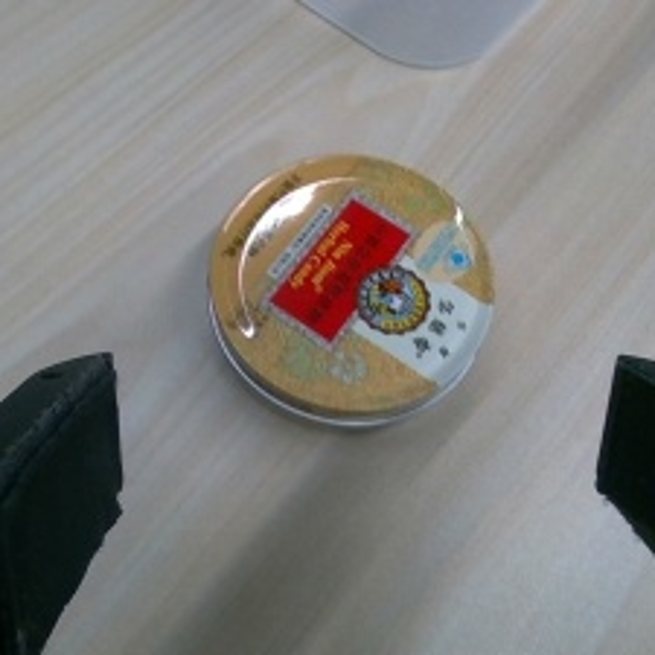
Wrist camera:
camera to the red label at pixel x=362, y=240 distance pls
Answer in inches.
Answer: Maybe 6.2 in.
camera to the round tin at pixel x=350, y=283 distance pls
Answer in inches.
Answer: Maybe 6.0 in.
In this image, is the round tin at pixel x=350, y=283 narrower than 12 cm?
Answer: Yes
